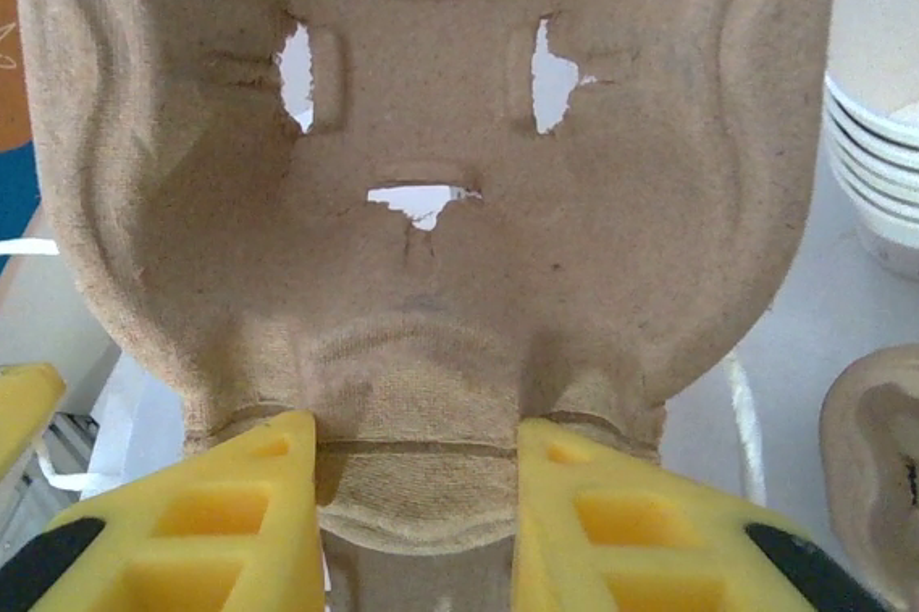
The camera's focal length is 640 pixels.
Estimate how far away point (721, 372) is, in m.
0.367
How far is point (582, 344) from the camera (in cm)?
9.2
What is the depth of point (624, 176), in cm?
10.1
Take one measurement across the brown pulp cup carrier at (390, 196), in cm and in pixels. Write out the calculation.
Physical size ≈ 10.1 cm
Edges: (44, 196), (808, 196)
Size in the image = 808 − 44 = 764 px
